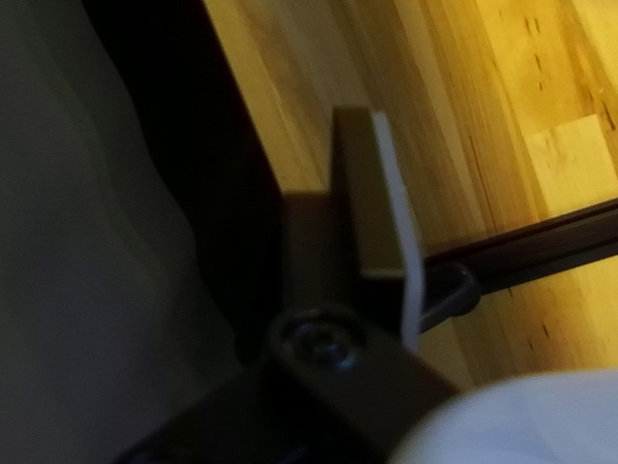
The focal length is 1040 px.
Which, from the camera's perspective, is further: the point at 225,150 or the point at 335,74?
the point at 225,150

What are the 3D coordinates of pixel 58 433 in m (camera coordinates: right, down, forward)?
(-0.122, 0.097, 0.503)

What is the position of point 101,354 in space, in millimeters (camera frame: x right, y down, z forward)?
(-111, 64, 549)

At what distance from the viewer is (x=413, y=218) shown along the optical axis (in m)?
0.516

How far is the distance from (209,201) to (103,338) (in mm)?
128

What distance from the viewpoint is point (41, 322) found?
1.680 ft

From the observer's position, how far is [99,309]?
55.9cm

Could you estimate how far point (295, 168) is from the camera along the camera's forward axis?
20.08 inches

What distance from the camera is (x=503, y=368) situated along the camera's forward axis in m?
0.539

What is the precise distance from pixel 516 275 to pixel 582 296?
35 millimetres

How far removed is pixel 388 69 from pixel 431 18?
3.1 cm

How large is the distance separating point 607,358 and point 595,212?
7.8 cm

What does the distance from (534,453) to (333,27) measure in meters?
0.422

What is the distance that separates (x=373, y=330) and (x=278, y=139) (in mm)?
403

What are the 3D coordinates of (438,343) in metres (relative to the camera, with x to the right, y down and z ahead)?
(0.065, 0.056, 0.536)

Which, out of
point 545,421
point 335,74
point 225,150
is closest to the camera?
point 545,421

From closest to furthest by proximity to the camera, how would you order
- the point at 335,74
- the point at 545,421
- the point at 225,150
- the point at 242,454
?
the point at 545,421, the point at 242,454, the point at 335,74, the point at 225,150

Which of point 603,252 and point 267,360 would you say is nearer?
point 267,360

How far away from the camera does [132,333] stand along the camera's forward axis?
1.906 ft

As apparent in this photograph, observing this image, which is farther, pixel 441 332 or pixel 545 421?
pixel 441 332

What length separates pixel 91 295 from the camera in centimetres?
55.4

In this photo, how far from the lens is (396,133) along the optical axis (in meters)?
0.500

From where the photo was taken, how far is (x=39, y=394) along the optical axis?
1.633ft
